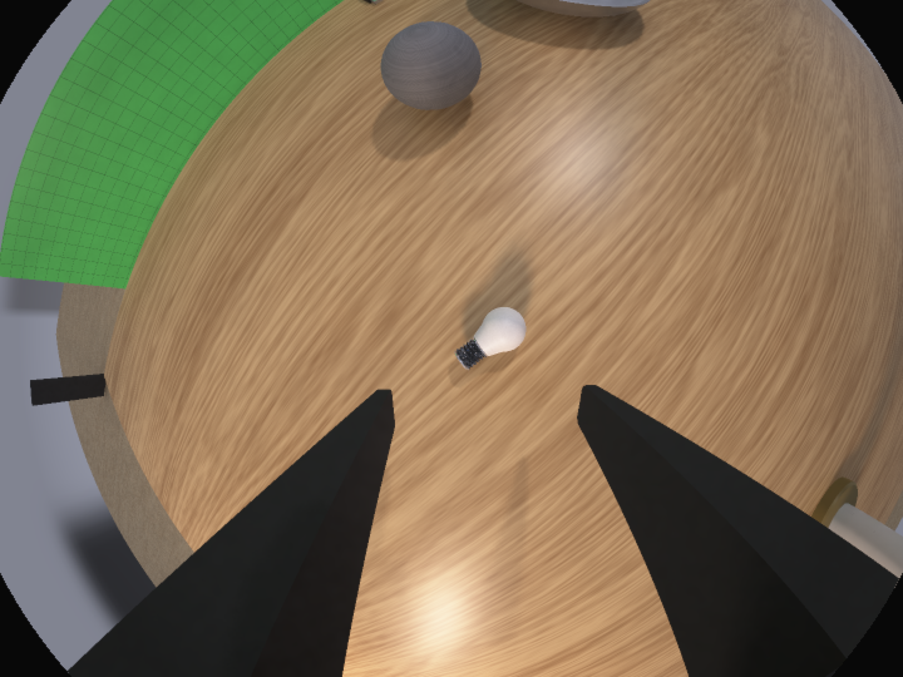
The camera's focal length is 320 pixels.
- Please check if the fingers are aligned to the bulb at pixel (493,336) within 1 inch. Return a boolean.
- True
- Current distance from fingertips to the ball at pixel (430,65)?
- 18.5 centimeters
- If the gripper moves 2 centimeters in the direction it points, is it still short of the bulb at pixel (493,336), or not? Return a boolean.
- True
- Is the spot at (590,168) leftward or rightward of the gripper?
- Right
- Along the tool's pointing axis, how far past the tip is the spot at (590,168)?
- 9.0 centimeters
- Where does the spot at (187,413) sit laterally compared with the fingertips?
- Left: 28.3 centimeters
